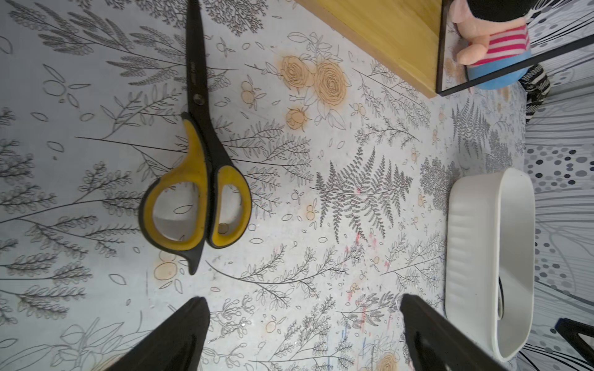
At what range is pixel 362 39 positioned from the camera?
219 mm

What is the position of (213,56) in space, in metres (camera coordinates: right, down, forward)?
(-0.063, -0.088, 0.151)

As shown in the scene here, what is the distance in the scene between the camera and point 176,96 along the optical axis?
139 millimetres

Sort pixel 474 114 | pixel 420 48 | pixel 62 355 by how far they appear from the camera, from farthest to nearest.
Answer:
pixel 474 114
pixel 420 48
pixel 62 355

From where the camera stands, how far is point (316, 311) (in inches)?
7.82

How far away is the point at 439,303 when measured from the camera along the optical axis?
31.8cm

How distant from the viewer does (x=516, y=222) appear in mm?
371

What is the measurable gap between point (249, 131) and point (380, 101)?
0.17 m

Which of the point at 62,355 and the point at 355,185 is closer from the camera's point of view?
the point at 62,355

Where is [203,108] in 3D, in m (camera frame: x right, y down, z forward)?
(-0.066, -0.049, 0.141)

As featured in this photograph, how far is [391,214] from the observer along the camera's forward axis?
10.09 inches

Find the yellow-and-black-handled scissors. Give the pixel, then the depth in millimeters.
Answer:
(198, 192), 140 millimeters

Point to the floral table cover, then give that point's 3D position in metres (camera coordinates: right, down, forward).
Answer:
(320, 272), at (0.020, 0.078, 0.201)

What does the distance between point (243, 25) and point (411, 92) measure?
22.6 centimetres

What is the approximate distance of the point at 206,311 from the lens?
97 millimetres

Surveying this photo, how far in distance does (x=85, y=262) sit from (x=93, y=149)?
6.0 cm

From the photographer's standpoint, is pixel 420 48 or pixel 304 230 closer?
pixel 304 230

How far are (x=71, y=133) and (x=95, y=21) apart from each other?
6.1cm

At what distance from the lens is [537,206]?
562mm
